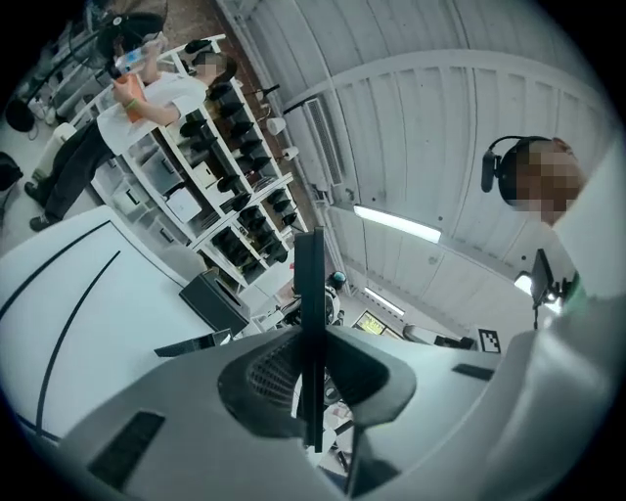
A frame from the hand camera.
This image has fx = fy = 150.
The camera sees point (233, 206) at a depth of 1.5 m.
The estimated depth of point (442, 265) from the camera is 1.9 m.
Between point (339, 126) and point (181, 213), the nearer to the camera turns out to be point (181, 213).
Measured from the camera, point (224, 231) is 1.6 m away.
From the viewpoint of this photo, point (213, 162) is 1.6 m away.
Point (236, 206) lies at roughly 1.5 m from the camera.
